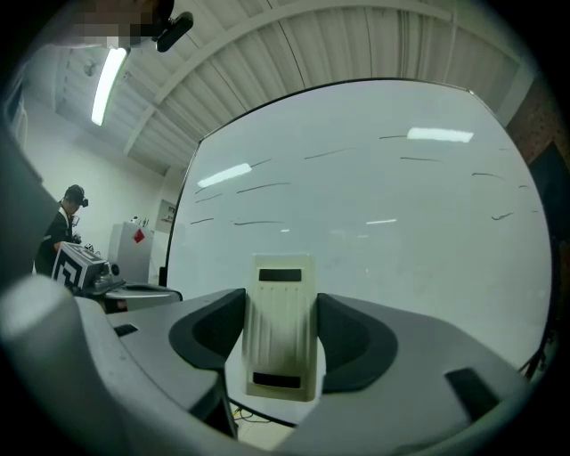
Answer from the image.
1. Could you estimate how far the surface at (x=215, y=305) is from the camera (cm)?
6.9 cm
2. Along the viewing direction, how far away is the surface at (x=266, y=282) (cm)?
9.2 cm
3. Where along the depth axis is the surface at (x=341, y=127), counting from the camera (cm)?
24.0 cm
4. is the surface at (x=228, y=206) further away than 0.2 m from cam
yes
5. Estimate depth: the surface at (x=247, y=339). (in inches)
2.9 in
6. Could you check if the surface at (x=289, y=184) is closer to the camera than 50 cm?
yes
